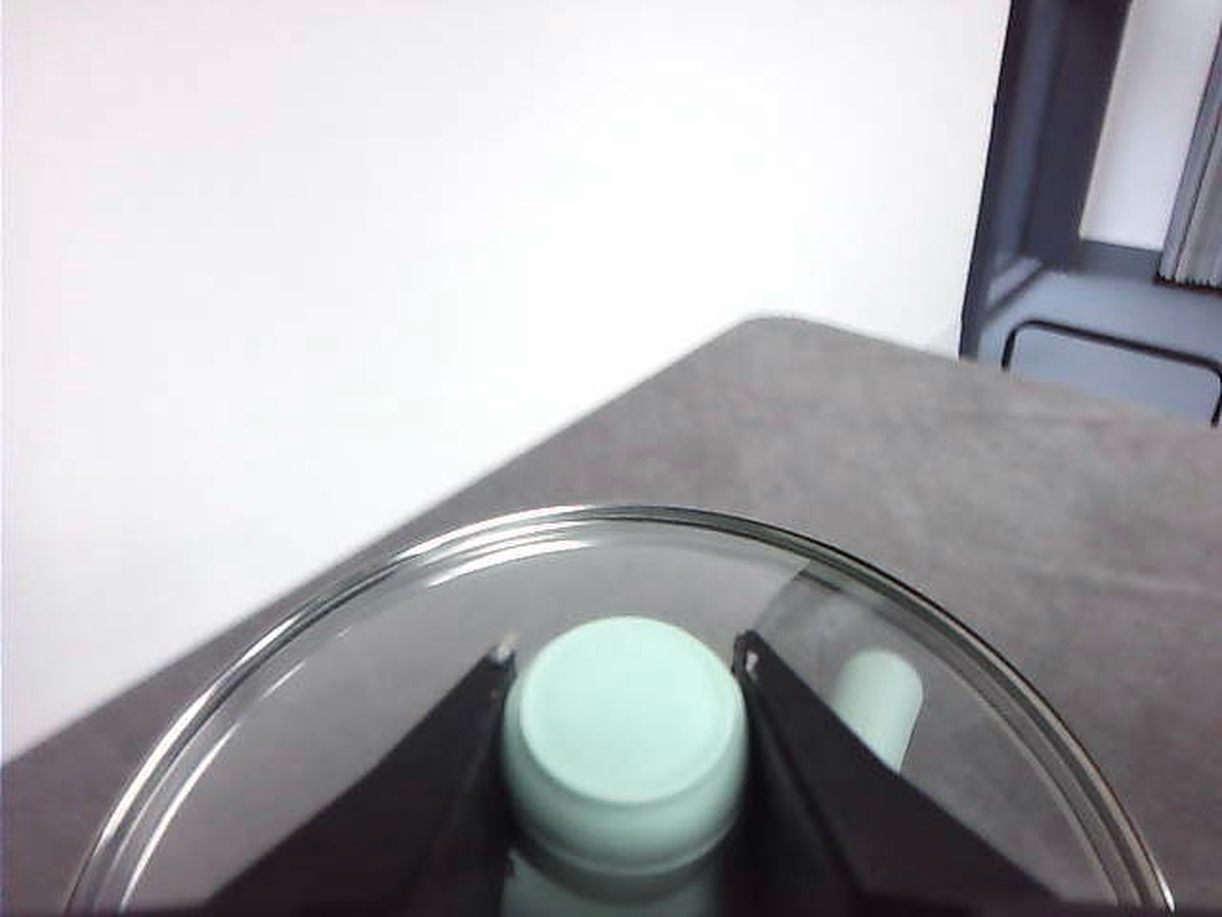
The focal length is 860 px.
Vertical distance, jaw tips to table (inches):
11.2
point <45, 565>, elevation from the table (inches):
3.8
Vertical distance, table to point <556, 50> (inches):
11.4
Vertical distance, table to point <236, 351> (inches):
6.6
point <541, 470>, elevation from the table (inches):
0.0
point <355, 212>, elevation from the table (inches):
8.8
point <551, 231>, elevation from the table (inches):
6.6
